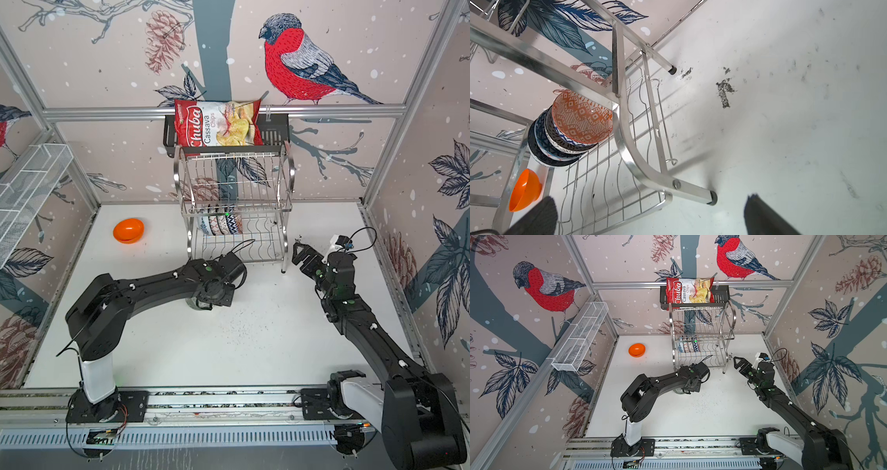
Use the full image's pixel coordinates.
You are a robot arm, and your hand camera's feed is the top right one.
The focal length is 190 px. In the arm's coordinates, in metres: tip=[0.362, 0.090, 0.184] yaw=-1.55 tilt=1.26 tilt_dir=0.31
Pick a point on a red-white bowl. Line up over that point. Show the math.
Red-white bowl: pixel (582, 117)
Spot straight below the gripper: (760, 232)
Offset right in the image ~ -0.264 m
Offset up in the image ~ 0.205 m
Image right, in the arm's axes = (cos(yaw), sin(yaw)) = (cos(-1.55), sin(-1.55)) = (0.021, -1.000)
Image up, in the arm's axes = (-sin(yaw), cos(yaw)) = (1.000, 0.021)
Move = offset right * image right + offset up * image up = -0.264 * (0.021, -1.000) + 0.205 * (1.000, 0.021) = (0.199, 0.268) m
New position = tip + move = (0.362, 0.090) + (0.199, 0.268) = (0.561, 0.358) m
Distance to move = sqrt(0.199**2 + 0.268**2) = 0.334 m
Lined up to begin with (within 0.02 m)? 0.334 >= 0.02, so no
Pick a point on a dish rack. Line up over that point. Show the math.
Dish rack: pixel (497, 44)
Spot straight below the gripper: (760, 232)
Offset right in the image ~ -0.061 m
Offset up in the image ~ 0.087 m
Image right, in the arm's axes = (cos(yaw), sin(yaw)) = (cos(-1.55), sin(-1.55)) = (0.021, -1.000)
Image up, in the arm's axes = (-sin(yaw), cos(yaw)) = (1.000, 0.021)
Move = offset right * image right + offset up * image up = -0.061 * (0.021, -1.000) + 0.087 * (1.000, 0.021) = (0.086, 0.063) m
New position = tip + move = (0.362, 0.090) + (0.086, 0.063) = (0.448, 0.153) m
Distance to move = sqrt(0.086**2 + 0.063**2) = 0.107 m
Lined up to begin with (within 0.02 m)? 0.107 >= 0.02, so no
